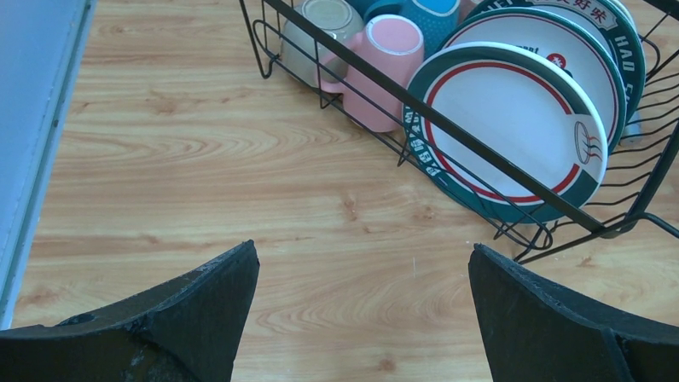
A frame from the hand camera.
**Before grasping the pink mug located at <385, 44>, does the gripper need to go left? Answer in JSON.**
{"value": false}

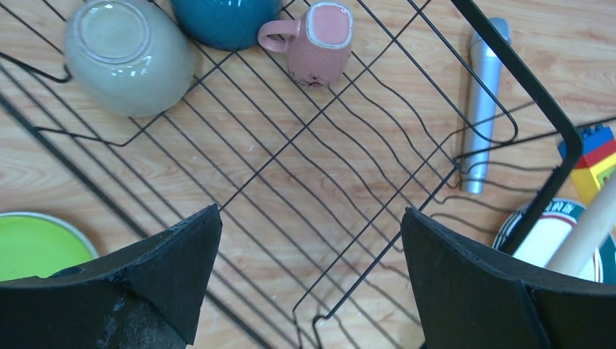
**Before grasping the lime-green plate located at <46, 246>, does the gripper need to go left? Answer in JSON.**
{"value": true}

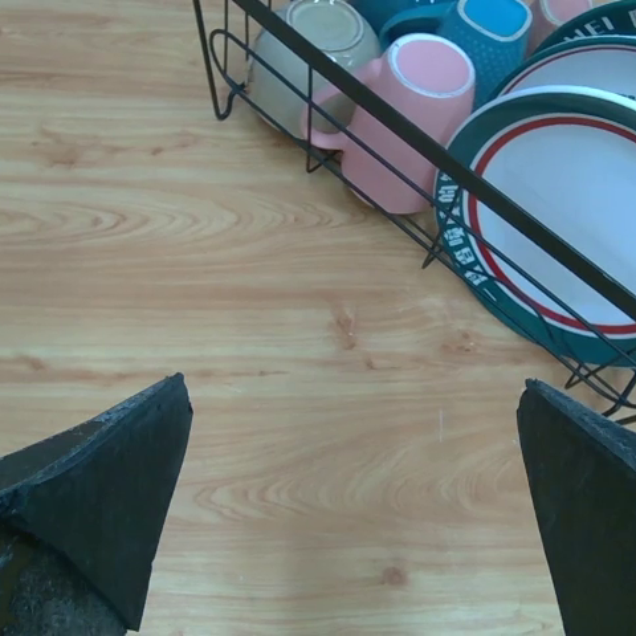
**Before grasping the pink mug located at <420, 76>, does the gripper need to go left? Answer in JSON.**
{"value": false}

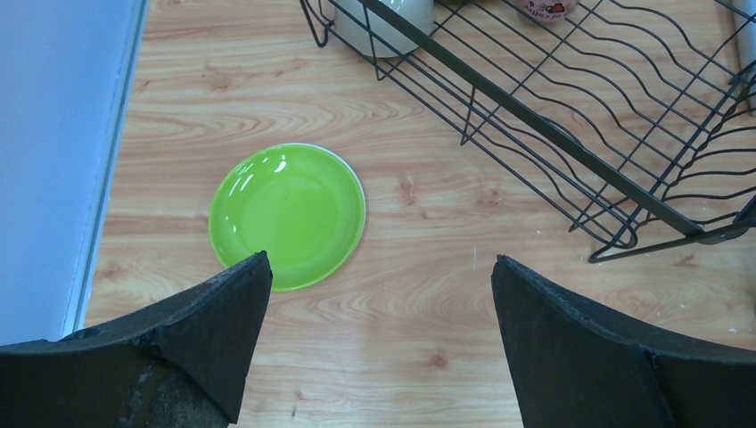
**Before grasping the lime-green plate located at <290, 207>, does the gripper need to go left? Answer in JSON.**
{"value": true}

